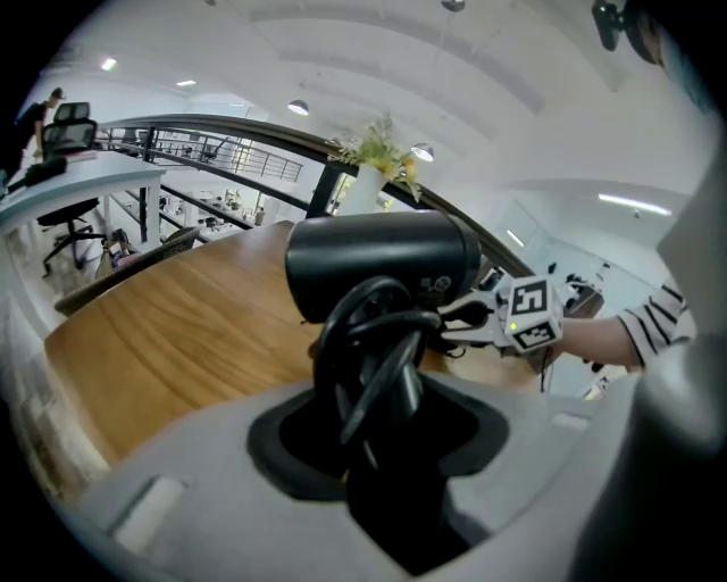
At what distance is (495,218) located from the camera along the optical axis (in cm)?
296.2

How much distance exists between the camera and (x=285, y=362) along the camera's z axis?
16.6 centimetres

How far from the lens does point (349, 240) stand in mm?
99

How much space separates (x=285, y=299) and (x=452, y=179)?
4.168 meters

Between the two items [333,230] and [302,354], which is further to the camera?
[302,354]

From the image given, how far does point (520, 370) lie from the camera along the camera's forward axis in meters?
0.397

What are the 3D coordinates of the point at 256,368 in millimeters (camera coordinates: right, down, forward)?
(-113, 80, 143)

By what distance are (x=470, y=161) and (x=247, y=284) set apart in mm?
4227

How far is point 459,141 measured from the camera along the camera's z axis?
8.798 ft

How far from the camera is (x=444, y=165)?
3.084 meters

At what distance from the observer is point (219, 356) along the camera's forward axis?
0.131 meters

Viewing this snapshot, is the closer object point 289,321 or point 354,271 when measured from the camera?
point 354,271

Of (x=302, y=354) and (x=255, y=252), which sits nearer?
(x=302, y=354)

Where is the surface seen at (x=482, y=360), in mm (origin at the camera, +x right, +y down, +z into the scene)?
(264, 172, 347)

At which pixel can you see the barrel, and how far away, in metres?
[381, 263], 0.100 metres

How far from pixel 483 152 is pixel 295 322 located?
4090 mm

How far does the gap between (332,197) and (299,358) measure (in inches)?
21.98

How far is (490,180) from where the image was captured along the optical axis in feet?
8.348
